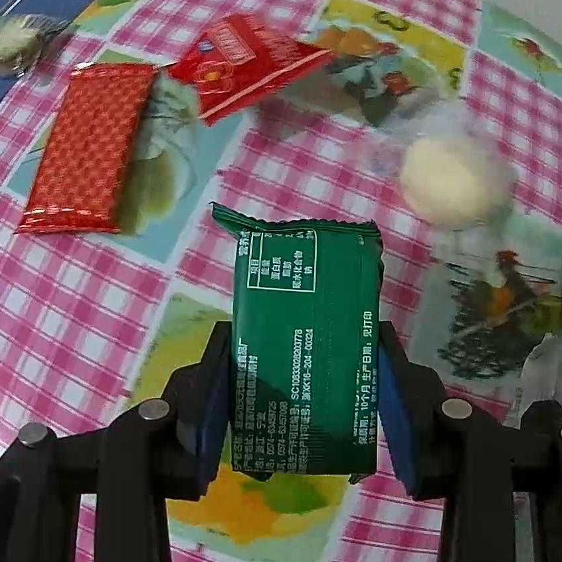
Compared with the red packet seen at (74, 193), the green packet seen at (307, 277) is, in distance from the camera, closer.
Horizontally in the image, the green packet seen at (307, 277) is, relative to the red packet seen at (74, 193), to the right.
